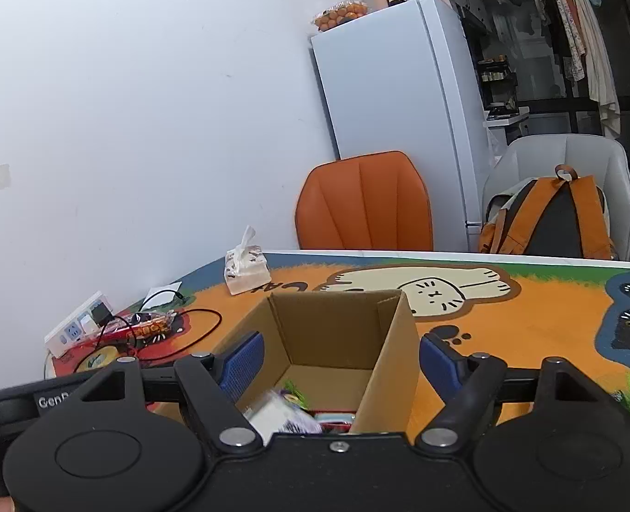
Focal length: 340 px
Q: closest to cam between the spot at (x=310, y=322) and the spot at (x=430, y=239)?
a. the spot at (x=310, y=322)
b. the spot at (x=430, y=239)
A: a. the spot at (x=310, y=322)
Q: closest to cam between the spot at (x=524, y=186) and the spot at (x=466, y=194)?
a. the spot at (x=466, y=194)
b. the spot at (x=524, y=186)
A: b. the spot at (x=524, y=186)
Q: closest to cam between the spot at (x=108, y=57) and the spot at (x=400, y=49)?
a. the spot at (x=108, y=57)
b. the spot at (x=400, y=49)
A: a. the spot at (x=108, y=57)
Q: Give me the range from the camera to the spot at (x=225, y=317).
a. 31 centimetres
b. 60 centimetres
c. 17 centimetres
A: b. 60 centimetres
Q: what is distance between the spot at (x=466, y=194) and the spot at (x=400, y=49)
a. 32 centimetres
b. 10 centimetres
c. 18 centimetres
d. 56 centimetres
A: d. 56 centimetres
